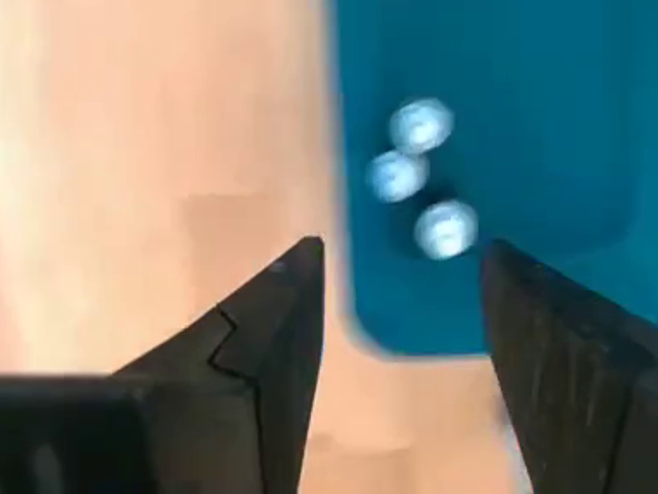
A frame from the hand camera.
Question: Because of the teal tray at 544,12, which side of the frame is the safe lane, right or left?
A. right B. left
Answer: B. left

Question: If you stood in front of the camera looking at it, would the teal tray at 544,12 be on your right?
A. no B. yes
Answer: A. no

